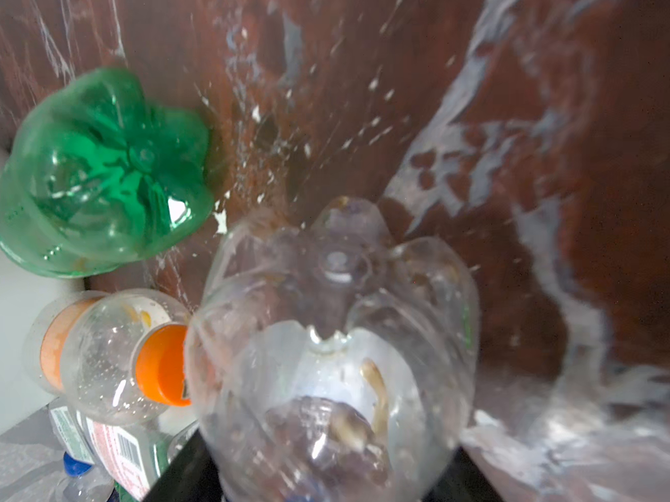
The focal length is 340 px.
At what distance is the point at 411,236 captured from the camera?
102 mm

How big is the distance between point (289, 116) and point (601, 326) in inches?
3.95

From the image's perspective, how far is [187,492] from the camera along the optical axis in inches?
2.66

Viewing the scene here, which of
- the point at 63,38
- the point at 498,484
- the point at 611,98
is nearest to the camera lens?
the point at 611,98

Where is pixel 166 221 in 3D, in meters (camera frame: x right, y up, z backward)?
(-0.059, 0.010, -0.116)

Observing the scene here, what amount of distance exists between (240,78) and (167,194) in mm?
46

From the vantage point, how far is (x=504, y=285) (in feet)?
0.302

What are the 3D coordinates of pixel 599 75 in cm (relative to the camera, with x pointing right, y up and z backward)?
(5.1, 3.2, -6.8)

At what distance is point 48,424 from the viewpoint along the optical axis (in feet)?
2.261

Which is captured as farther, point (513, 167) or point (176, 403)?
point (176, 403)

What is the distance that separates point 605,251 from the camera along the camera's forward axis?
78 millimetres

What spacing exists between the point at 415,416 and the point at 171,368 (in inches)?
4.04

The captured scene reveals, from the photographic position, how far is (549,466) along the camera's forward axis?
4.01 inches

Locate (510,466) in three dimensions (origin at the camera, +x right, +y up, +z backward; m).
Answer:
(0.052, -0.060, -0.109)

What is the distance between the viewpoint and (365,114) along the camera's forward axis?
97 millimetres

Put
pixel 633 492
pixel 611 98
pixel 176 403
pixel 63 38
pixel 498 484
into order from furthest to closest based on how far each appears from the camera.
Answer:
pixel 63 38
pixel 176 403
pixel 498 484
pixel 633 492
pixel 611 98

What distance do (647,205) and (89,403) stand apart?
0.215 meters

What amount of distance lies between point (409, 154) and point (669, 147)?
0.166 feet

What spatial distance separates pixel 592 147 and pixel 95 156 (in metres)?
0.129

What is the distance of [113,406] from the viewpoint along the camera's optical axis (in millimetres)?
162

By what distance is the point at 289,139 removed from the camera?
0.115 m

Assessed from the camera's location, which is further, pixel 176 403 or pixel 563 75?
pixel 176 403
